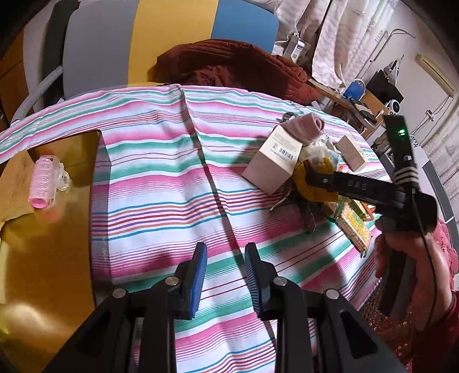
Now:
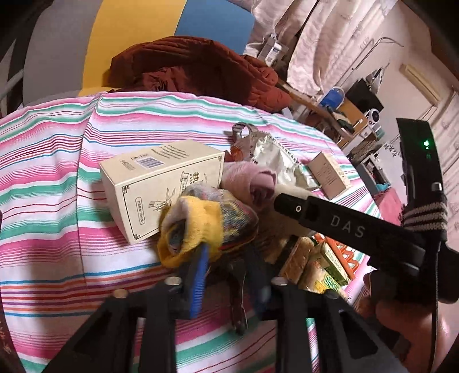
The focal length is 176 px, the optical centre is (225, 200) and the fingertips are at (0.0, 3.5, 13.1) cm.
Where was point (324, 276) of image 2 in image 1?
[353, 213]
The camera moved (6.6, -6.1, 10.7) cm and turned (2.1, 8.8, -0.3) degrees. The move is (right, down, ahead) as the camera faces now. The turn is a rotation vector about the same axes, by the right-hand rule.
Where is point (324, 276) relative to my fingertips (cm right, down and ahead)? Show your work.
Same point in image 1: (353, 213)
Lens distortion: too large to triangulate
Depth by eye ≈ 18.2 cm
Right of the camera ≈ 12.6 cm
Down from the camera ≈ 9.6 cm
Offset = (right, down, depth) − fingertips = (12.6, 9.6, 18.2) − (0.0, 3.5, 13.1) = (12.6, 6.1, 5.1) cm
Is that point where the fingertips would close? no
